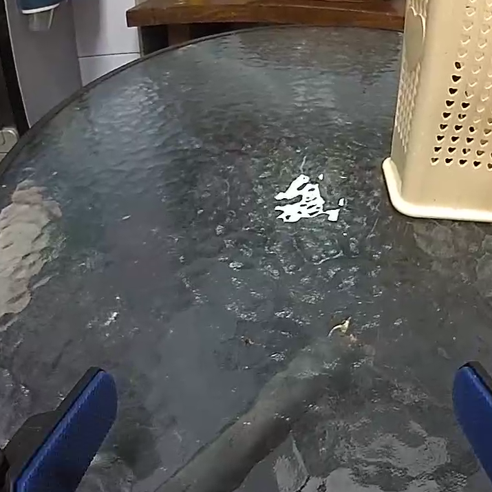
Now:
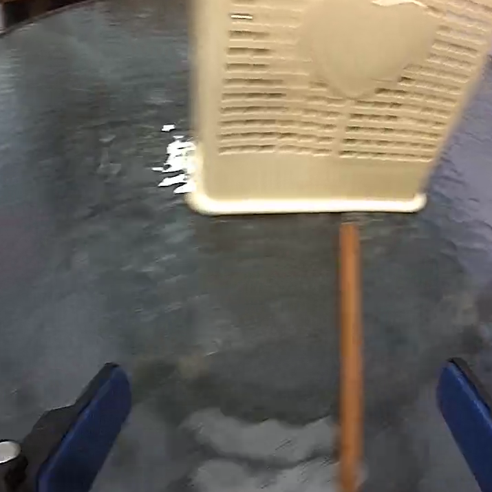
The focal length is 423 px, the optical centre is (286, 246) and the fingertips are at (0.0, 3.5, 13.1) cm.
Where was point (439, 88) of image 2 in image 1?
out of view
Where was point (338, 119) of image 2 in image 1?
out of view
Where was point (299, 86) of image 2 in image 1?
out of view
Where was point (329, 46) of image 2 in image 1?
out of view
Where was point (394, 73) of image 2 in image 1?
out of view
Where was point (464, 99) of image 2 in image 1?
out of view
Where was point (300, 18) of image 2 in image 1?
out of view
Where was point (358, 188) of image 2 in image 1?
out of view
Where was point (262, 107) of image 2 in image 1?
[466, 128]
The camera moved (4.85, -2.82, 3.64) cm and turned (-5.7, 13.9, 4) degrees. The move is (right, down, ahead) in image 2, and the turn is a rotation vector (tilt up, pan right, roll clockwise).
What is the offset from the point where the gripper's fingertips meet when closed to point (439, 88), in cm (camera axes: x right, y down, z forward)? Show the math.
Same point in image 1: out of view, so can't triangulate
Depth by eye ≈ 17.8 cm
Right of the camera ≈ 7.1 cm
Down from the camera ≈ -7.4 cm
Offset = (right, down, depth) - fingertips = (7.1, -7.4, 17.8) - (0.0, 3.5, 13.1) = (7.1, -10.9, 4.7) cm
Between the fingers? no
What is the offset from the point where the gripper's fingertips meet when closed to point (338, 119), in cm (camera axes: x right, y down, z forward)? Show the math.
Same point in image 1: out of view, so can't triangulate
Depth by eye ≈ 18.4 cm
Right of the camera ≈ 2.4 cm
Down from the camera ≈ -5.7 cm
Offset = (right, down, depth) - fingertips = (2.4, -5.7, 18.4) - (0.0, 3.5, 13.1) = (2.4, -9.2, 5.3) cm
Between the fingers? no
